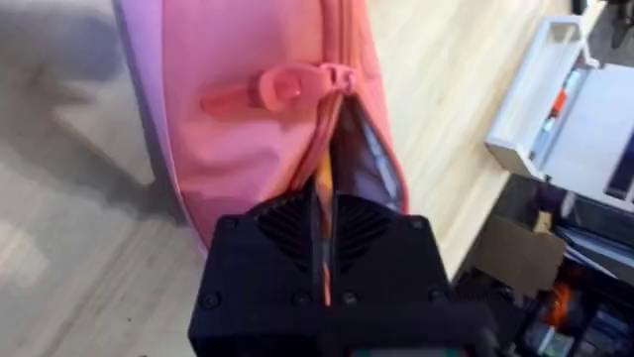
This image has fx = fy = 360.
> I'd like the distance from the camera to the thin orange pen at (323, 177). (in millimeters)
approx. 186 mm
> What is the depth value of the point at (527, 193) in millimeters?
approx. 3357 mm
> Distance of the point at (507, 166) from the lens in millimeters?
approx. 509 mm
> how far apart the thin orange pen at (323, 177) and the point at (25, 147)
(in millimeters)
approx. 136 mm
